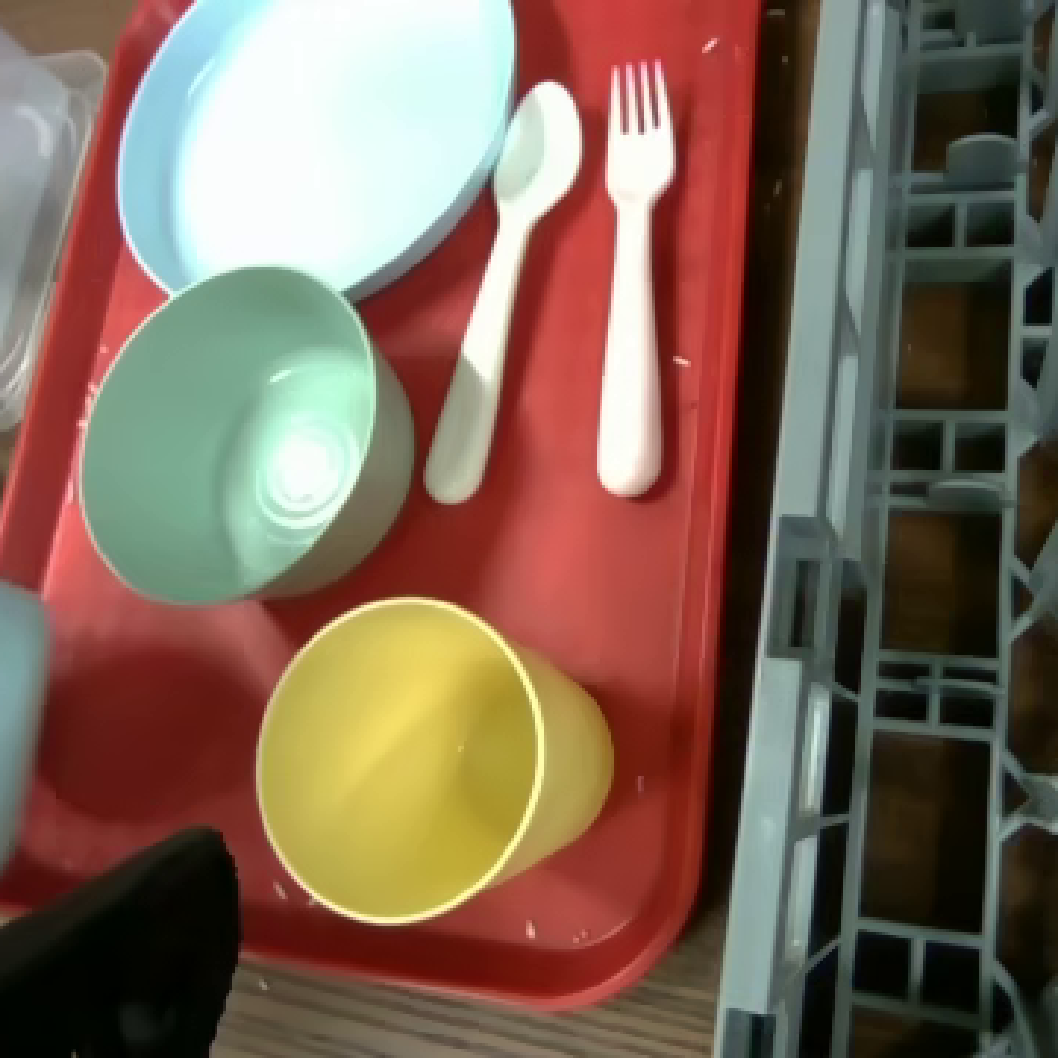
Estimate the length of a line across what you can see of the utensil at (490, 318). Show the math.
Actual span ≈ 15.5 cm
Edge pixels: (435, 493), (562, 90)
Span in pixels = √((562 − 435)² + (493 − 90)²) = 423 px
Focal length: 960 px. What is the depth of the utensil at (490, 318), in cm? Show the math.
Depth = focal length × actual span / span in pixels = 960 × 15.5 / 423 = 35.2 cm
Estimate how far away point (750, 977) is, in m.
0.174
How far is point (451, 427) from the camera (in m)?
0.331
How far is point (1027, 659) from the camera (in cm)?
26.3
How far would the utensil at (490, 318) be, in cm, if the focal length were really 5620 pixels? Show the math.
Depth = focal length × actual span / span in pixels = 5620 × 15.5 / 423 = 205.9 cm
